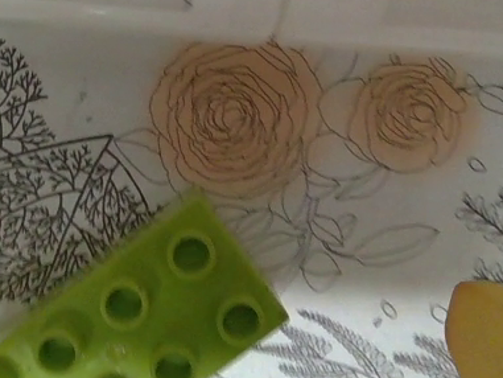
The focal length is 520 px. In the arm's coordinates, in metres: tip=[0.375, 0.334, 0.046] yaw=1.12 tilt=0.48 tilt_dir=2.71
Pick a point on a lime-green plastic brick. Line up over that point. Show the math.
Lime-green plastic brick: at (118, 345)
Where the gripper would land: (193, 300)
Error right in the picture ≈ -0.014 m
Error up in the picture ≈ -0.009 m
Picture right, in the arm's axes = (cos(yaw), sin(yaw)) = (cos(1.12), sin(1.12)) = (0.436, 0.900)
Picture up, in the arm's axes = (-sin(yaw), cos(yaw)) = (-0.900, 0.436)
Move = error right · picture right + error up · picture up = -0.014 · (0.436, 0.900) + (-0.009) · (-0.900, 0.436) = (0.002, -0.017) m
Target = tip + move = (0.375, 0.334) + (0.002, -0.017) = (0.377, 0.317) m
Length of the move = √(0.002² + (-0.017)²) = 0.017 m
Lined up to begin with (within 0.02 m)? 0.017 < 0.02, so yes
